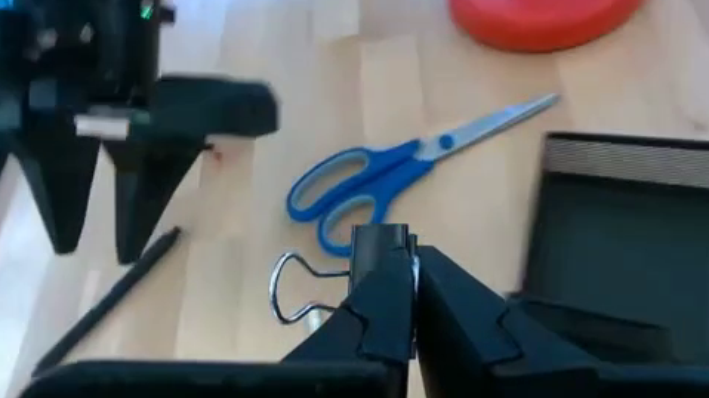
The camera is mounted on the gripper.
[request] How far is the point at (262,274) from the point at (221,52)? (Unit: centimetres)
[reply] 24.4
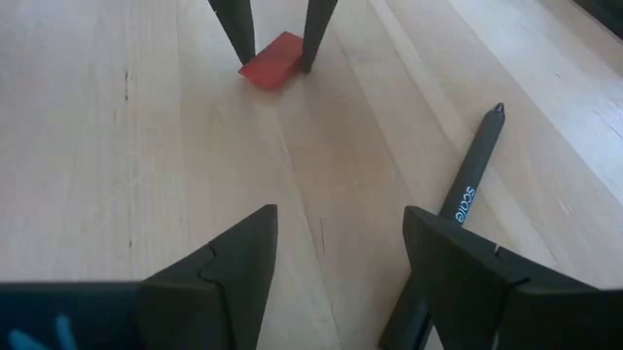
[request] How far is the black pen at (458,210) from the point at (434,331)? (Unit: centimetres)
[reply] 4.8
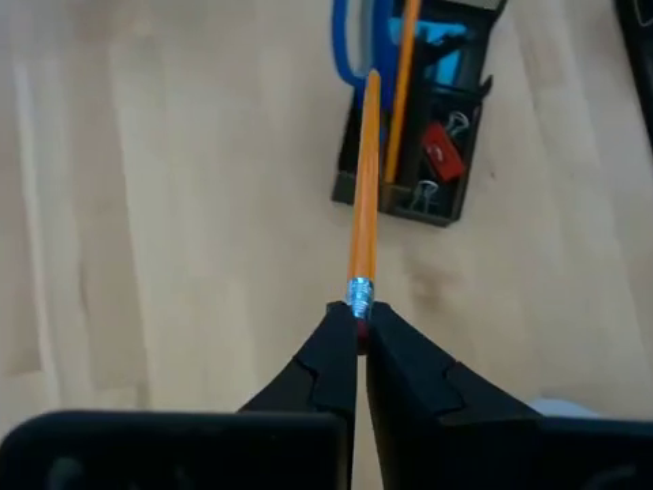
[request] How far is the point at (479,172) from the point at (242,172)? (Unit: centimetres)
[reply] 21.6
